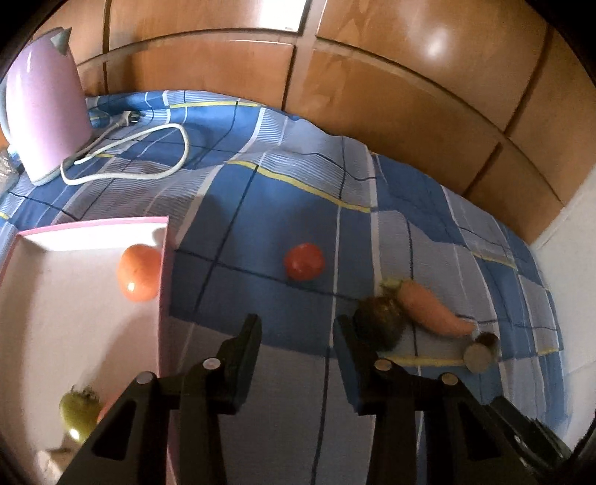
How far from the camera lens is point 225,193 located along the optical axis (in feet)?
0.64

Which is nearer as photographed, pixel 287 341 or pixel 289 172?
pixel 287 341

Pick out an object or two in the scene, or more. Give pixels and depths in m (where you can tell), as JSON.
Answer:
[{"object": "pink kettle", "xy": [45, 105]}, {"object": "red tomato", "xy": [304, 261], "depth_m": 0.164}, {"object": "white wall", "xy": [566, 243]}, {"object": "pink tray", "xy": [164, 261], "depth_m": 0.124}, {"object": "green fruit", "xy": [76, 412]}, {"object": "orange fruit", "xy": [138, 272], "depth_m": 0.113}]

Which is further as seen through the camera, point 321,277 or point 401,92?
point 401,92

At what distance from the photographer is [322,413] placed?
0.391 feet

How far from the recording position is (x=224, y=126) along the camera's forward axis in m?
0.28

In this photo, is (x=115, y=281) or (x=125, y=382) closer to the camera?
(x=125, y=382)

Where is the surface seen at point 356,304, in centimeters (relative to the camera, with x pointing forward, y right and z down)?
(17.4, 4.8, 3.5)

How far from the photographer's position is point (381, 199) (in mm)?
234

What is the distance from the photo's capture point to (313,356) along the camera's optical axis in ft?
0.47

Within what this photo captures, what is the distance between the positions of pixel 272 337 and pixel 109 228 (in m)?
0.14

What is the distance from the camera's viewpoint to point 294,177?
0.739 feet

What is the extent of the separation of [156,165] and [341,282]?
236 millimetres

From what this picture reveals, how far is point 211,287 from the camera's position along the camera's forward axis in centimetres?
15.3

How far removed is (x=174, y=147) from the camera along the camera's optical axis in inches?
9.34

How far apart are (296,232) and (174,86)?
339 mm

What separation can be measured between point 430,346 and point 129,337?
230 millimetres

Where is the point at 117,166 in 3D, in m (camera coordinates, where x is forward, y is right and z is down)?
(0.200, -0.219, -0.114)
